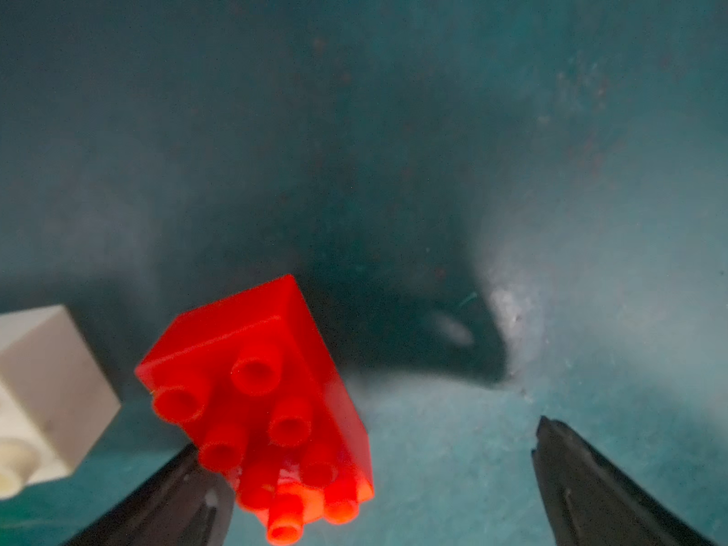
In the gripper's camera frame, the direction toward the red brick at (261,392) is up.
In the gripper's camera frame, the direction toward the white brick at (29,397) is up.
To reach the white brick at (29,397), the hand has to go left.
